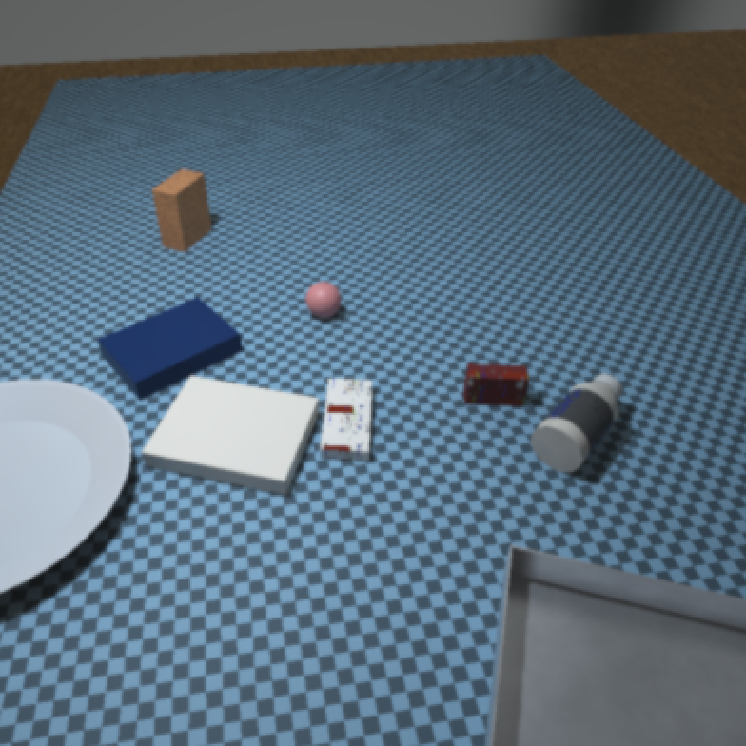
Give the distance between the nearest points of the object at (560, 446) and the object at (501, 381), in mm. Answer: 35
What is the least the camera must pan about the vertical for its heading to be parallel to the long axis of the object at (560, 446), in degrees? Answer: 38
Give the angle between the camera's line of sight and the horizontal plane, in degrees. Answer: 42
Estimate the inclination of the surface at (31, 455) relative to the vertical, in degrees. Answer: 90
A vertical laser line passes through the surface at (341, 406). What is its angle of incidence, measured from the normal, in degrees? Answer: 0
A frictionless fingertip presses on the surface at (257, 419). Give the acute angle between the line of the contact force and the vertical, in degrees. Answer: 0
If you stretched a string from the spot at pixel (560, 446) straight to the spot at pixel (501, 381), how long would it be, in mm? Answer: 93
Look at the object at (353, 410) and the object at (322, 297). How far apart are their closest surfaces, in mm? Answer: 111
